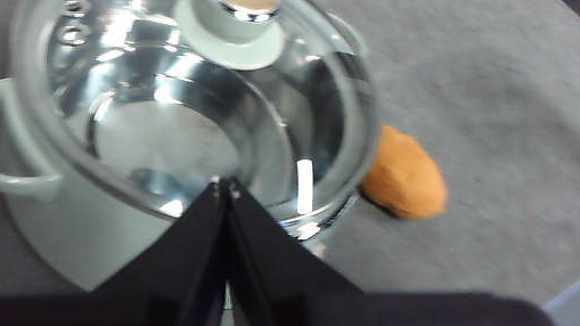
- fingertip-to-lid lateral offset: 4.1 cm to the left
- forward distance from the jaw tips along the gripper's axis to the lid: 28.8 cm
